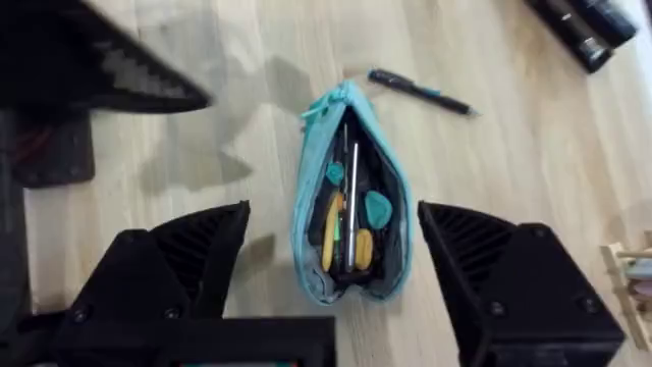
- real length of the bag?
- Around 204mm.
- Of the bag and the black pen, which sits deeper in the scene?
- The black pen.
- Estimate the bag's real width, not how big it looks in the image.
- Around 103mm.
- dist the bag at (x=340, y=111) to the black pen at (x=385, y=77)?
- Around 133mm.
